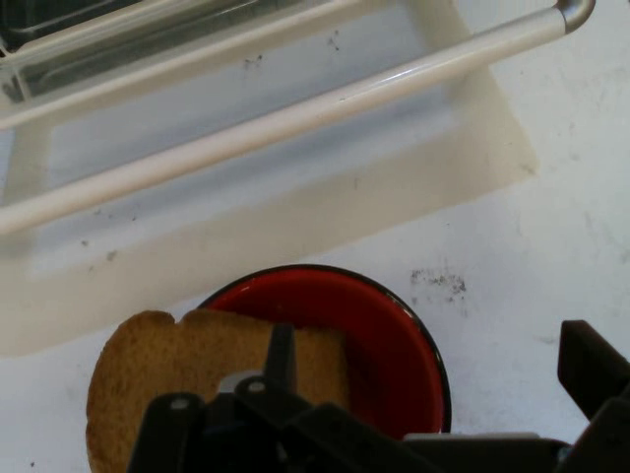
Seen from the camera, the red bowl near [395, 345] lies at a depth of 0.313 m.
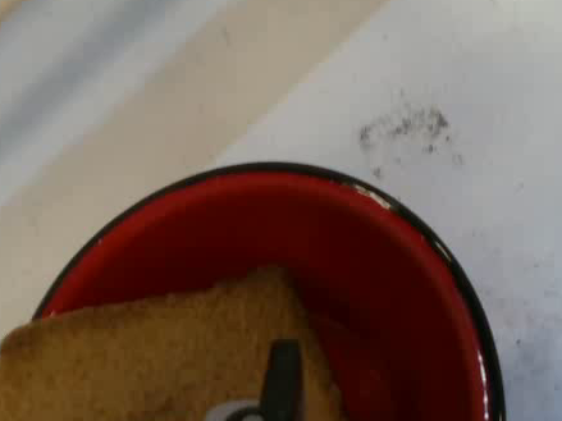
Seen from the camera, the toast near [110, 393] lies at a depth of 0.231 m.
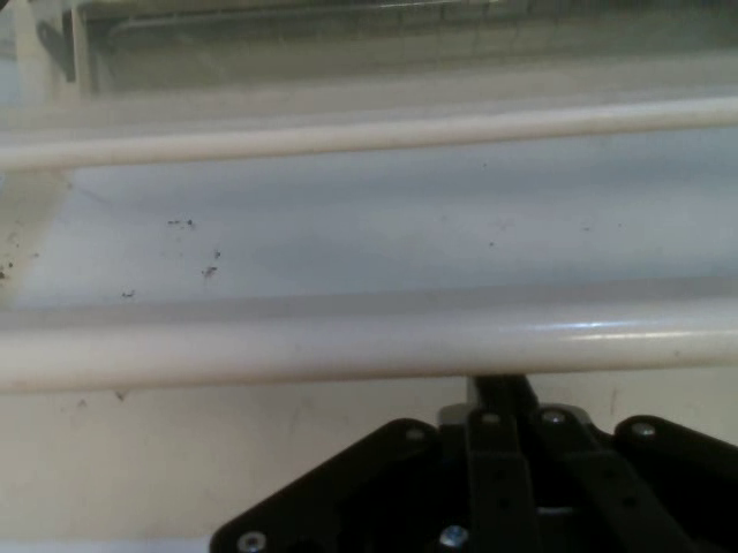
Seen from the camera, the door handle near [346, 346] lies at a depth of 0.145 m.
